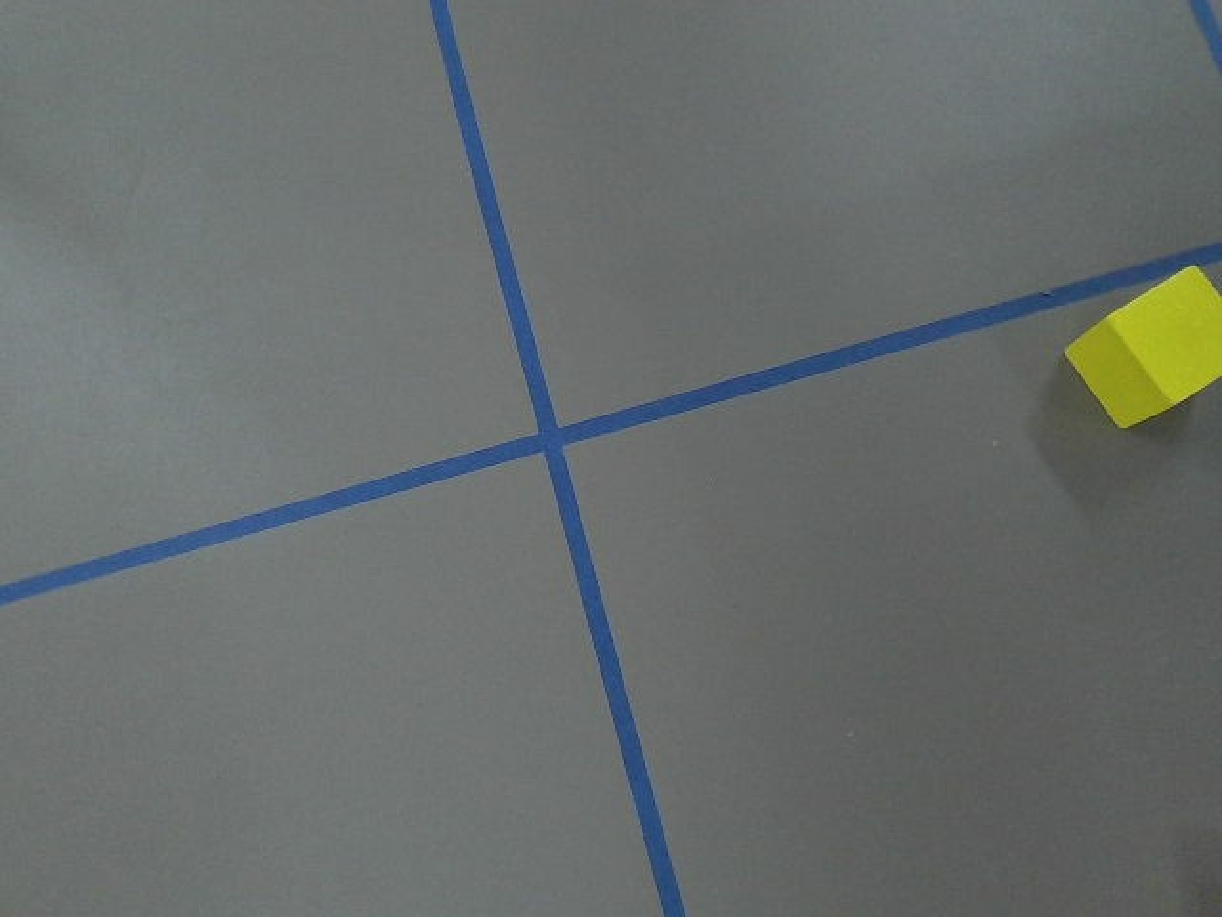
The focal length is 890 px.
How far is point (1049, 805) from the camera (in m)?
0.415
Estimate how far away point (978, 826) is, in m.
0.416
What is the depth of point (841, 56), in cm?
48.8
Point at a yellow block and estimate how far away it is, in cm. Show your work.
Position in the image: (1148, 346)
Edges: (1128, 303), (1187, 399)
Size in pixels = sqrt((1187 - 1128)^2 + (399 - 303)^2) = 113 px
Actual size ≈ 5.0 cm
Distance = focal length * actual size / size in pixels = 890 * 5.0 / 113 = 39.4 cm
